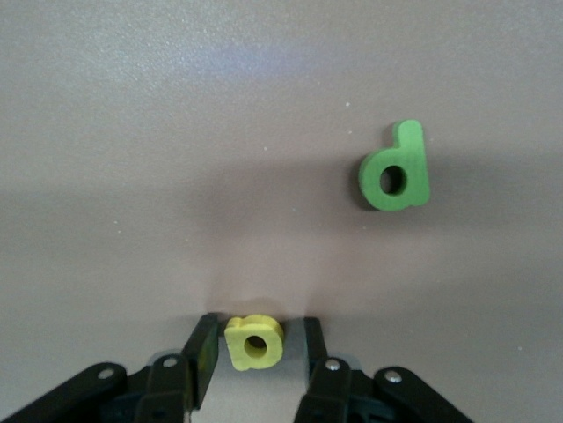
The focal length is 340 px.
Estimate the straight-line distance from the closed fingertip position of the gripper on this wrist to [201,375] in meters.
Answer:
0.038

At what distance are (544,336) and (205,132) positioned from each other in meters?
0.172

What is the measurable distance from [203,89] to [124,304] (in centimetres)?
10.5

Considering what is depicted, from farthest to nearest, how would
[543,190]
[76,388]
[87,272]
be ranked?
[87,272] > [543,190] > [76,388]

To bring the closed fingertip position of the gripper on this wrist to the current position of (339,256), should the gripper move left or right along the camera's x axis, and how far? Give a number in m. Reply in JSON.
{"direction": "right", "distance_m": 0.035}

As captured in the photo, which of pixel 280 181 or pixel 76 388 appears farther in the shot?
pixel 280 181

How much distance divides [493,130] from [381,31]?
57mm

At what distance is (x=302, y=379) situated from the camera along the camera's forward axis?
165 millimetres

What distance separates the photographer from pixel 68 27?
5.02 inches

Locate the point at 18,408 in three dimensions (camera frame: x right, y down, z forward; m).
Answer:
(-0.141, 0.104, 0.181)

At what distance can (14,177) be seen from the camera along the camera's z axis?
0.145 m

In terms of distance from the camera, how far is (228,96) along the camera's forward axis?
131 mm

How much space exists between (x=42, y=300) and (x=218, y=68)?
0.137m

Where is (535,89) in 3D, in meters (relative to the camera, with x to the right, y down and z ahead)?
(0.092, -0.045, 0.124)

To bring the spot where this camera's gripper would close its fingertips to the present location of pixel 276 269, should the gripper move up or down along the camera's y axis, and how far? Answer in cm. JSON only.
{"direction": "up", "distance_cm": 3.5}

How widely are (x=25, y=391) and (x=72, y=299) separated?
0.215 ft

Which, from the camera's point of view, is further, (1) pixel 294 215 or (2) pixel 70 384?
(1) pixel 294 215

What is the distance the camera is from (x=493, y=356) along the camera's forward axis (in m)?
0.155

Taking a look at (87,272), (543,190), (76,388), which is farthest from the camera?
(87,272)

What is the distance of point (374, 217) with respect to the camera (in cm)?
14.1

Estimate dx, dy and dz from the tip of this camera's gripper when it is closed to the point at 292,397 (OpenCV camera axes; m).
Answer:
(0.015, 0.032, 0.004)

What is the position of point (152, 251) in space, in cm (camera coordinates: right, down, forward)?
(-5.8, 1.7, 15.1)

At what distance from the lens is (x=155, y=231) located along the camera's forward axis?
0.148 meters

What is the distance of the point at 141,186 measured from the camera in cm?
14.3

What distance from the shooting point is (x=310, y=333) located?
13.9cm

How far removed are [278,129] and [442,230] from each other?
0.258 ft

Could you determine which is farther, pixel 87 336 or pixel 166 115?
pixel 87 336
